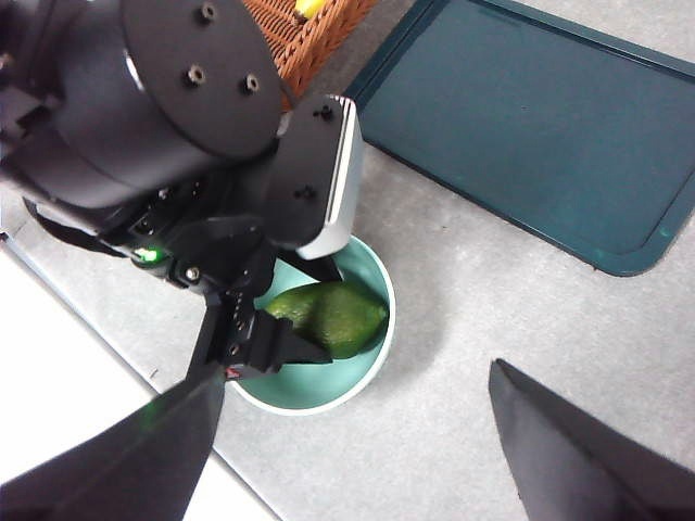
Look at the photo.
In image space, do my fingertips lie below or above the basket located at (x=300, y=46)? The fingertips appear below the basket located at (x=300, y=46) in the frame.
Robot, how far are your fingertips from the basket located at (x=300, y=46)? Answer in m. My estimate: 0.321 metres.
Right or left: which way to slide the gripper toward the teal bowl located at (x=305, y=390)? It's left for the teal bowl located at (x=305, y=390).
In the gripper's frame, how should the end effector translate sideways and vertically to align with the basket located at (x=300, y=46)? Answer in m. Aligning the claw with the basket located at (x=300, y=46) in the gripper frame takes 0.043 metres to the left and 0.088 metres up.
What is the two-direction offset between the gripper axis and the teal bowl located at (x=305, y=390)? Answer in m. You'd move 0.033 metres to the left and 0.123 metres down.
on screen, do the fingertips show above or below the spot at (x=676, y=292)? The fingertips appear below the spot at (x=676, y=292) in the photo.
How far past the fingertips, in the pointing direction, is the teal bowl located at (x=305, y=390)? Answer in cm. Still 16.3 centimetres.
